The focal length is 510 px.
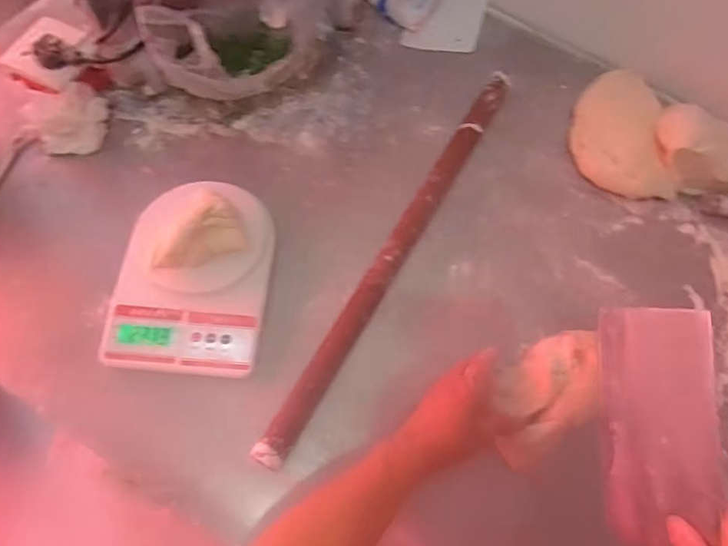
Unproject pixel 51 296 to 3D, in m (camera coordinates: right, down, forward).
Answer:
(-0.344, 0.026, 0.571)

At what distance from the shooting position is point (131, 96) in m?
0.663

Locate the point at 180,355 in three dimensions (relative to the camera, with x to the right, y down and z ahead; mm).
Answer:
(-184, 84, 519)

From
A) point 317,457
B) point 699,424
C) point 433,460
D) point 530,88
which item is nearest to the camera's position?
point 699,424

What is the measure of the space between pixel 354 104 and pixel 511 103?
0.703ft

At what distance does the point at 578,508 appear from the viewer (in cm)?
48.0

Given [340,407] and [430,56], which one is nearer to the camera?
[340,407]

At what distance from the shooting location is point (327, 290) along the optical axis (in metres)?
0.571

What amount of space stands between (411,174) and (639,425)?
0.373 m

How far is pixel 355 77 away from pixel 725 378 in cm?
58.7

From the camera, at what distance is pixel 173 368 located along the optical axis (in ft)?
1.694

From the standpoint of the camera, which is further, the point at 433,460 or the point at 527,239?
the point at 527,239

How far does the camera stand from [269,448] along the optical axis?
18.64 inches

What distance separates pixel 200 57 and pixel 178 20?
0.134 feet

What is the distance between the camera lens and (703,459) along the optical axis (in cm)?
33.3

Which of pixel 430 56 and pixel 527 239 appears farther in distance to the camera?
pixel 430 56

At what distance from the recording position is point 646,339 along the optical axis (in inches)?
14.66

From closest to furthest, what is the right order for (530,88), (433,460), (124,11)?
(433,460), (124,11), (530,88)

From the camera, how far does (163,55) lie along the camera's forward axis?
556 mm

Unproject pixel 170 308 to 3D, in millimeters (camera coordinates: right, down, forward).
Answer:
(-197, 36, 525)

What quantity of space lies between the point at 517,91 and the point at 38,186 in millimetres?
618

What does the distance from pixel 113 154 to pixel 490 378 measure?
1.696ft

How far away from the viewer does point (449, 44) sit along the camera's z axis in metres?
0.723
